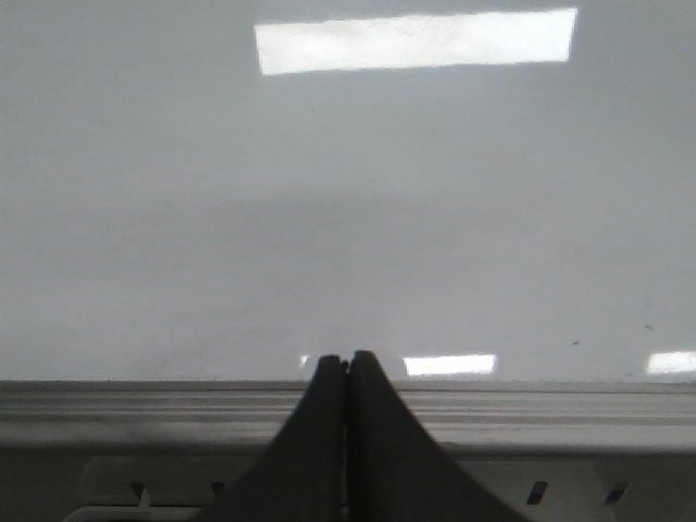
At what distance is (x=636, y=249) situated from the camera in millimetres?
185

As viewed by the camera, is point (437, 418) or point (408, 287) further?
point (408, 287)

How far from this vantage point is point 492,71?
0.578 ft

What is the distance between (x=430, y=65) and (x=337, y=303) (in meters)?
0.08

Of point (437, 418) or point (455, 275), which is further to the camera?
point (455, 275)

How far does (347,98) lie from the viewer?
0.18 meters

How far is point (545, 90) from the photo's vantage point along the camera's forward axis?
0.580ft

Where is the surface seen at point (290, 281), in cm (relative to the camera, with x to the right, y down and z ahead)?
(-2.0, 1.0, 17.5)

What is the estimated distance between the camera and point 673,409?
0.16 meters

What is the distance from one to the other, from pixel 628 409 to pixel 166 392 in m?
0.14

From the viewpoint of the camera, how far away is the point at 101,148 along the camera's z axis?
0.17m

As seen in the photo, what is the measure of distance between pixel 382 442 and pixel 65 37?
0.545 feet

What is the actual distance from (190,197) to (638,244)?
0.15 m

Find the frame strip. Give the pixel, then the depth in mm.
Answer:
(566, 408), 160 mm

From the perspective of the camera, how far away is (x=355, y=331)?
176mm

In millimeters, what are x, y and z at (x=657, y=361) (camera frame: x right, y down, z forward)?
(103, 38, 182)

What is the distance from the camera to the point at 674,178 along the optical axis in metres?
0.19
